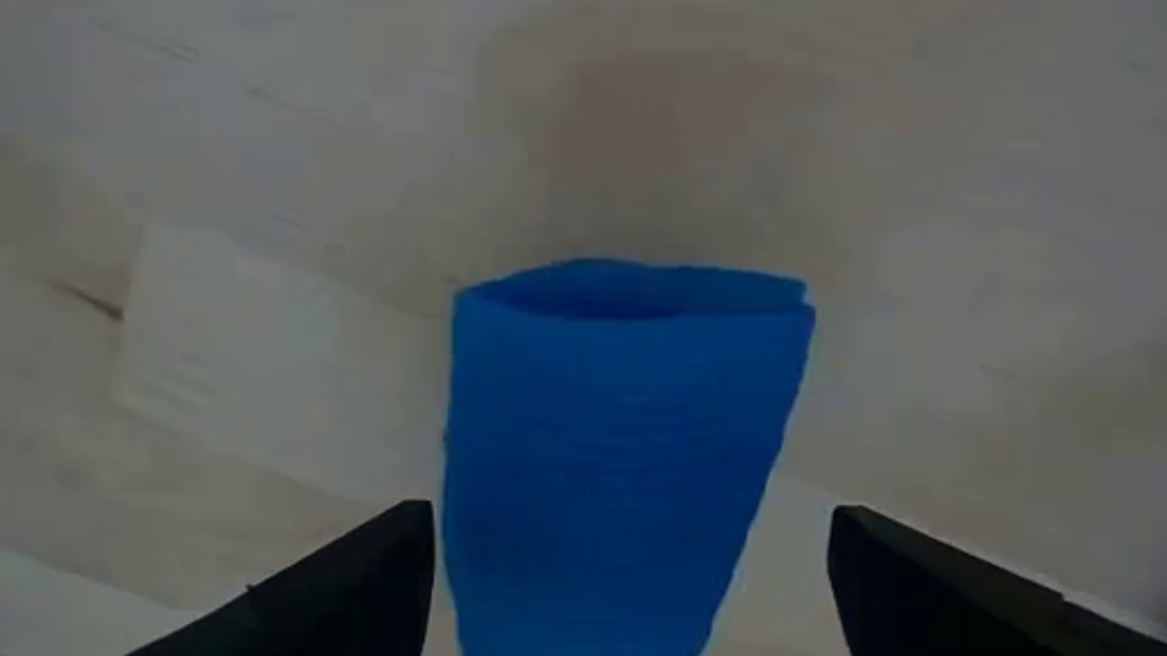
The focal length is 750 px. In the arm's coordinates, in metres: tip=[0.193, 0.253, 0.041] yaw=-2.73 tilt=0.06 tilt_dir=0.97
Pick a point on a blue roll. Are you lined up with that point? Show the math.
Blue roll: at (626, 362)
Going straight down, the gripper lands at: (643, 528)
Error right in the picture: about -0.004 m
Error up in the picture: about 0.027 m
Picture right, in the arm's axes = (cos(yaw), sin(yaw)) = (cos(-2.73), sin(-2.73)) = (-0.916, -0.400)
Picture up, in the arm's axes = (-sin(yaw), cos(yaw)) = (0.400, -0.916)
Move = error right * picture right + error up * picture up = -0.004 * (-0.916, -0.400) + 0.027 * (0.400, -0.916) = (0.014, -0.023) m
New position = tip + move = (0.193, 0.253) + (0.014, -0.023) = (0.207, 0.230) m
Distance to move = sqrt(0.014^2 + (-0.023)^2) = 0.027 m
Lined up (within 0.02 m)? 0.027 >= 0.02, so no
